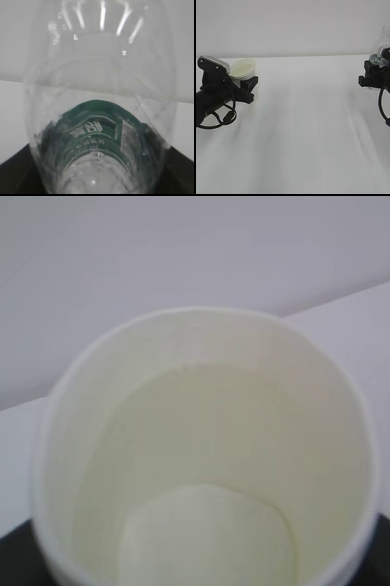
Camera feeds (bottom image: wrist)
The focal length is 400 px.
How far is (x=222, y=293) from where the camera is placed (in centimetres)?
40.6

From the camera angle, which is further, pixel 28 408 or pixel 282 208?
pixel 282 208

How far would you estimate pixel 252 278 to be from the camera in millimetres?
413

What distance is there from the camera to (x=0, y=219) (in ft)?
0.906

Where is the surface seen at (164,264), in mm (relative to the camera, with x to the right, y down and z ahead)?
(-27, -113, 356)

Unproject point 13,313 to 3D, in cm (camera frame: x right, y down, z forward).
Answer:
(-14.2, -6.1, 31.5)

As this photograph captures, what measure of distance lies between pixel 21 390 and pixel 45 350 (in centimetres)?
4.2

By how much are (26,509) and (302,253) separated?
1.186 feet

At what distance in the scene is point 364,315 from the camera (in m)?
0.431

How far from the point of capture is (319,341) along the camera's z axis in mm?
387

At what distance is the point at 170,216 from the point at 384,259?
0.314m

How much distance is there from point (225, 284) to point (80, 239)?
152mm

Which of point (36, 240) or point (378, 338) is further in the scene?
point (378, 338)

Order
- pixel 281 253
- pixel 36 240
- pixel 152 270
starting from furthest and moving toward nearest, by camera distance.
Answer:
pixel 281 253 > pixel 152 270 > pixel 36 240

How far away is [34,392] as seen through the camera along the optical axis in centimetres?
36.1

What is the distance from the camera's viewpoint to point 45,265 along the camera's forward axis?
0.308 m

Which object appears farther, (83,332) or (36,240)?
(83,332)

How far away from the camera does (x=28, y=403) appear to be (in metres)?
0.333

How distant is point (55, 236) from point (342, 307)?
31.3 cm

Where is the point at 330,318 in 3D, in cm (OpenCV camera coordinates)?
(14.6, -7.8, 42.9)

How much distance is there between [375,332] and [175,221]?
222mm

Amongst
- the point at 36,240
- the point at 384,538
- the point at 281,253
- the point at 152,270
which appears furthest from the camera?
the point at 281,253

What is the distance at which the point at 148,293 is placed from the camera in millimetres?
364
